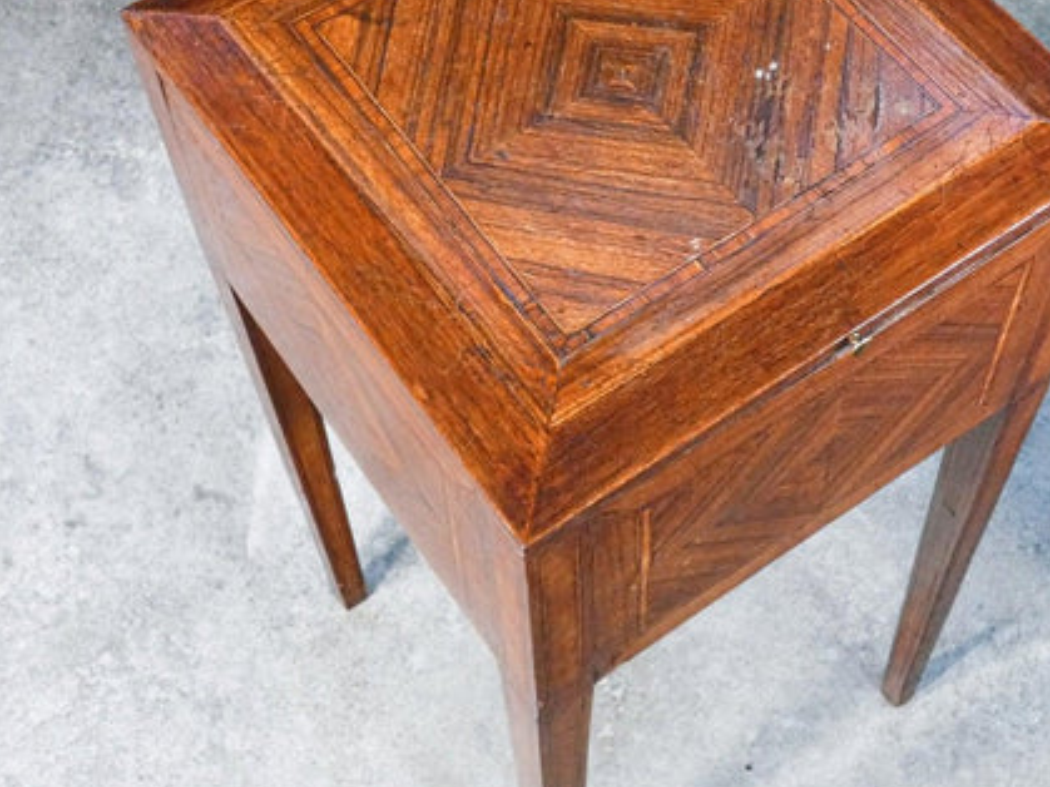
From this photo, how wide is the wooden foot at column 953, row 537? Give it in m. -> Probably around 0.04 m.
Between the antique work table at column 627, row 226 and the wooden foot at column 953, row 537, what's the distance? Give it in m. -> approx 0.47 m
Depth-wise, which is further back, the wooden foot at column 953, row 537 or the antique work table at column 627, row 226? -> The wooden foot sits farther back.
